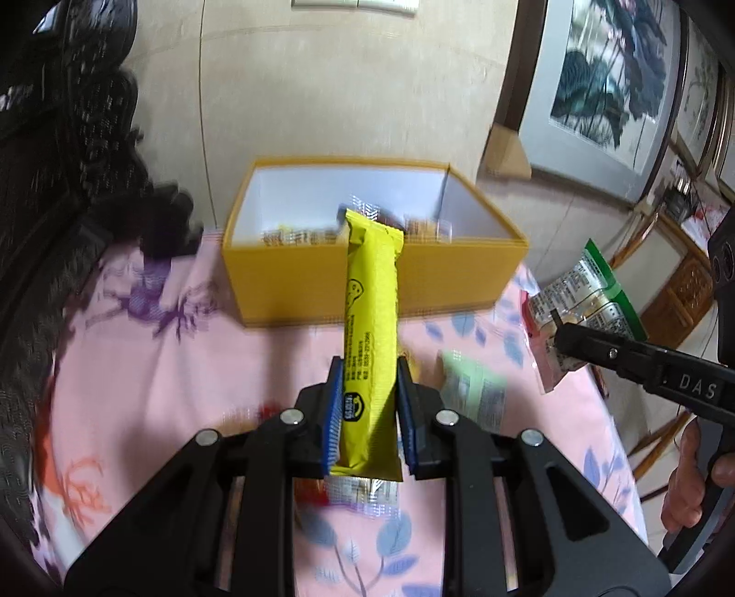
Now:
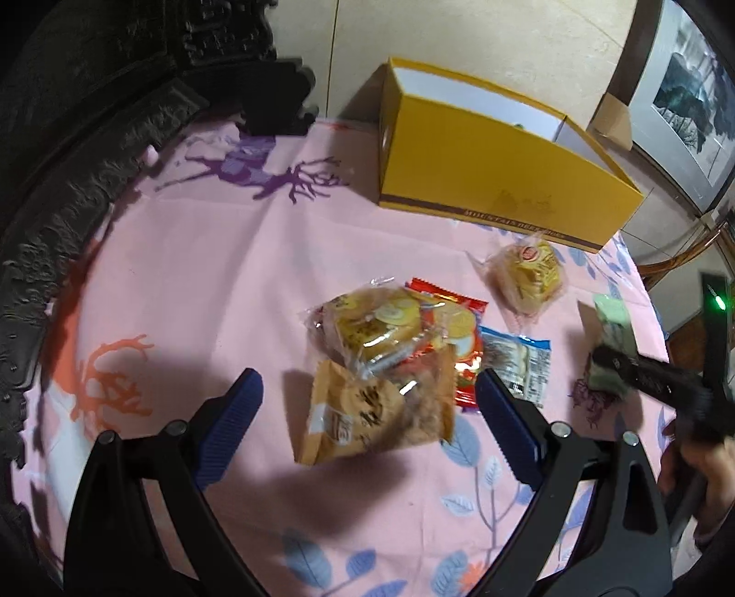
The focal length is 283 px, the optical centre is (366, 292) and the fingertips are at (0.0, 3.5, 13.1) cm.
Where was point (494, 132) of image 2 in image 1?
[328, 256]
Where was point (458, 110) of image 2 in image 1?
[284, 249]
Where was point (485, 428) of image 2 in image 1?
[338, 520]
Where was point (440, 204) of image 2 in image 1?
[298, 317]
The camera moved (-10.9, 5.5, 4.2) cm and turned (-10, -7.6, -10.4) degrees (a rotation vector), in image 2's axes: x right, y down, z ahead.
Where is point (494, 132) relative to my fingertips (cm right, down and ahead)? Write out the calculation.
In image 1: (328, 256)
Lens distortion: too large to triangulate
Estimated depth ≈ 19.0 cm
Right of the camera ≈ 10.6 cm
Down from the camera ≈ -13.3 cm
From the fingertips = (right, down, depth) − fingertips = (10.6, -13.3, 19.0) − (0.0, 3.5, 13.1) = (10.6, -16.8, 5.9) cm
Between the fingers? no
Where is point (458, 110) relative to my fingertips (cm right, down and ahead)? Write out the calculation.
In image 1: (284, 249)
Lens distortion: too large to triangulate
Estimated depth ≈ 17.9 cm
Right of the camera ≈ 7.2 cm
Down from the camera ≈ -14.2 cm
From the fingertips = (right, down, depth) − fingertips = (7.2, -14.2, 17.9) − (0.0, 3.5, 13.1) = (7.2, -17.7, 4.8) cm
Between the fingers? no
